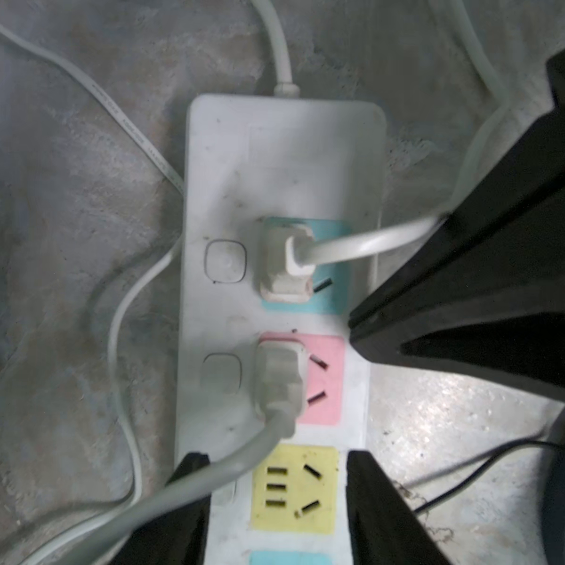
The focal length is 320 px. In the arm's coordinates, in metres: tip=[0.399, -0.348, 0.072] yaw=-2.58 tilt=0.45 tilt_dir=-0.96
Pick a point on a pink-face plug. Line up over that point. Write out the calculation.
Pink-face plug: at (279, 382)
Spot straight below the gripper: (281, 394)
Error right in the picture ~ 0.000 m
Error up in the picture ~ 0.019 m
Picture right, in the arm's axes = (cos(yaw), sin(yaw)) = (cos(-2.58), sin(-2.58)) = (-0.846, -0.533)
Picture up, in the arm's axes = (-sin(yaw), cos(yaw)) = (0.533, -0.846)
Move = error right * picture right + error up * picture up = 0.000 * (-0.846, -0.533) + 0.019 * (0.533, -0.846) = (0.010, -0.016) m
Target = tip + move = (0.399, -0.348) + (0.010, -0.016) = (0.409, -0.364) m
Length of the move = sqrt(0.010**2 + (-0.016)**2) = 0.019 m
Lined up before the move (within 0.02 m)? 0.019 < 0.02, so yes
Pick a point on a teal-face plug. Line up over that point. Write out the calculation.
Teal-face plug: at (284, 263)
Spot straight below the gripper: (281, 394)
Error right in the picture ~ 0.002 m
Error up in the picture ~ 0.056 m
Picture right, in the arm's axes = (cos(yaw), sin(yaw)) = (cos(-2.58), sin(-2.58)) = (-0.846, -0.533)
Picture up, in the arm's axes = (-sin(yaw), cos(yaw)) = (0.533, -0.846)
Move = error right * picture right + error up * picture up = 0.002 * (-0.846, -0.533) + 0.056 * (0.533, -0.846) = (0.028, -0.048) m
Target = tip + move = (0.399, -0.348) + (0.028, -0.048) = (0.427, -0.396) m
Length of the move = sqrt(0.028**2 + (-0.048)**2) = 0.056 m
Lined up before the move (within 0.02 m)? 0.056 >= 0.02, so no
